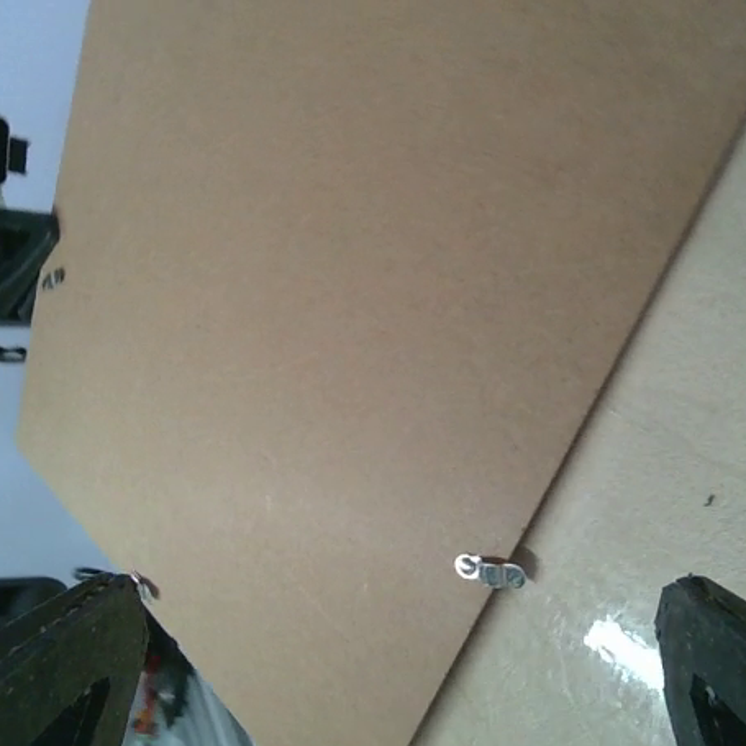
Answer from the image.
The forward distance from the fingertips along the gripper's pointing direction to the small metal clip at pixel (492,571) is 8.6cm.
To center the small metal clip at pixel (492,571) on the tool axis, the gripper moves 2.8cm right and 6.9cm down.
